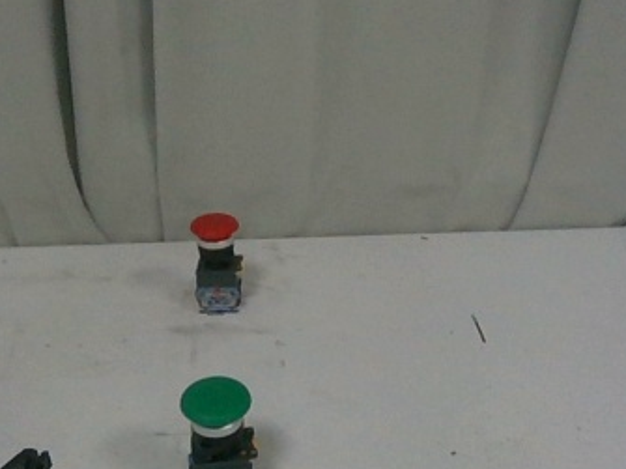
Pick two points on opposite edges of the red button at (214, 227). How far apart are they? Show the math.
Actual size ≈ 3.7 cm
Opposite edges: (191, 227), (238, 227)
Size in the image = 238 - 191 = 47 px
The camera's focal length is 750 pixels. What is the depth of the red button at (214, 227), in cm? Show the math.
Depth = focal length * actual size / size in the image = 750 * 3.7 / 47 = 59.0 cm
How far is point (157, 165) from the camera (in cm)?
65.6
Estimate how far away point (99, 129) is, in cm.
63.1
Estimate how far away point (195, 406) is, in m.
0.402
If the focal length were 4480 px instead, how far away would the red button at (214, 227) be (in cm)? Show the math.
Depth = focal length * actual size / size in the image = 4480 * 3.7 / 47 = 352.7 cm
